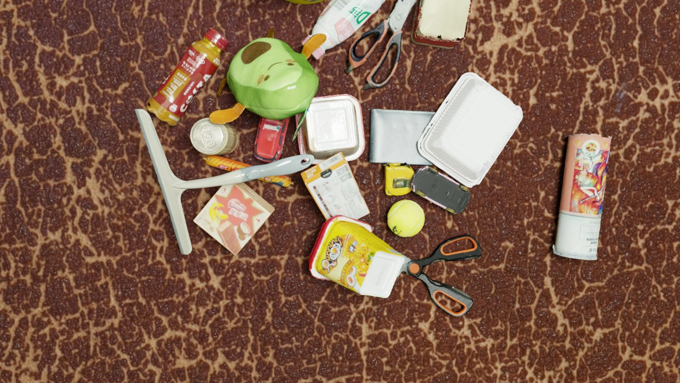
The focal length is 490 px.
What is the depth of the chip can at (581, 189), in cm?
85.9
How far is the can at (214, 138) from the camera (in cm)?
81.0
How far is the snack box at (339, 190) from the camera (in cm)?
81.8
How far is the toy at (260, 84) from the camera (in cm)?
76.2
